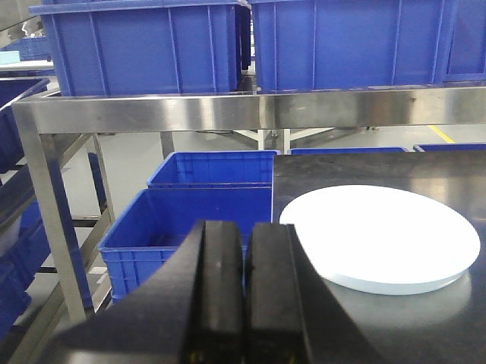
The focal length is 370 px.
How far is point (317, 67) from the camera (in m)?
0.646
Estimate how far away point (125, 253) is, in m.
0.858
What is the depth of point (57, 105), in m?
0.648
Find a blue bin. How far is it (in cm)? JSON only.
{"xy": [316, 45], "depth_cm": 63.4}
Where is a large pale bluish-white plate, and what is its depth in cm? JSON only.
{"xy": [373, 239], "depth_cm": 38.5}
